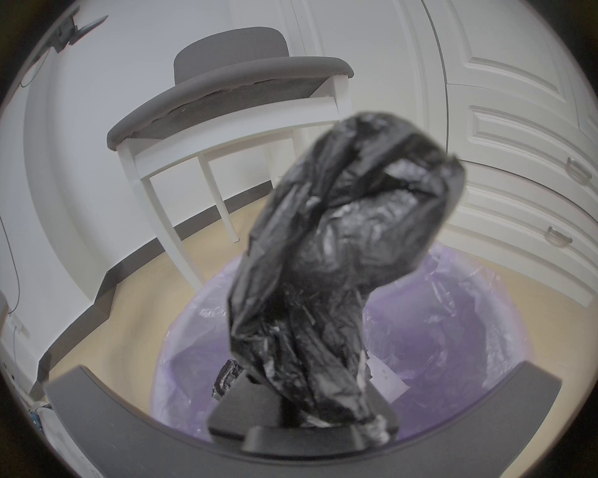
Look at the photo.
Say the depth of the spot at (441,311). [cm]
9.4 centimetres

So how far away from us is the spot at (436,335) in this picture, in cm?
9.5 centimetres

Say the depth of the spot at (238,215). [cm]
92.6 centimetres

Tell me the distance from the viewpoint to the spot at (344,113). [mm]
199 millimetres

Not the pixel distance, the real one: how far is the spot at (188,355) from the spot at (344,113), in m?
0.325 metres

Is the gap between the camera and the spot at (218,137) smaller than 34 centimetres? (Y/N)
Y

